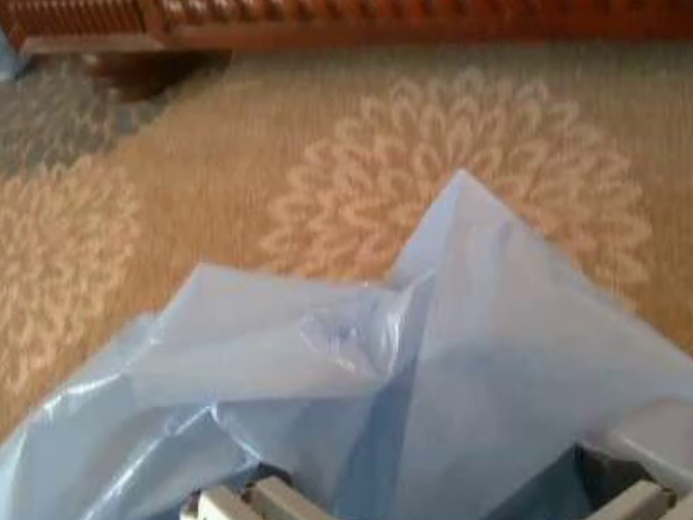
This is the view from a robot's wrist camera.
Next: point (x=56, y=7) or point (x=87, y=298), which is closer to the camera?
Point (x=87, y=298) is nearer.
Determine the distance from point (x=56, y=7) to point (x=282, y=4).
That's roughly 13.1 inches.
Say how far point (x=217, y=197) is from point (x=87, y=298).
About 7.0 inches apart.
